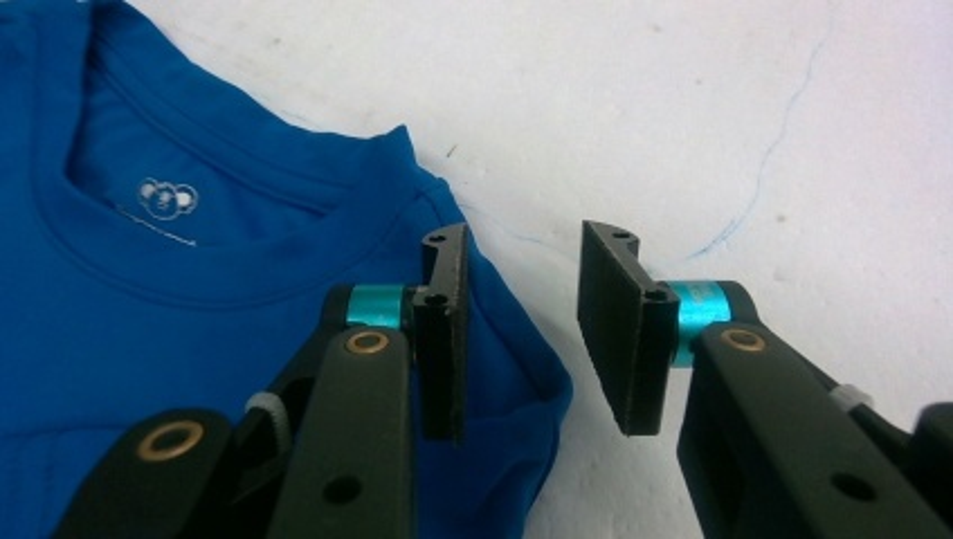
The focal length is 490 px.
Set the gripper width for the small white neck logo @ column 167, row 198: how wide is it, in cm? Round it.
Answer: 1 centimeter or so.
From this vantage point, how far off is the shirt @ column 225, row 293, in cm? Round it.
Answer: Approximately 12 centimeters.
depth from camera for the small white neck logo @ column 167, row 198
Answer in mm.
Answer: It's roughly 131 millimeters from the lens.
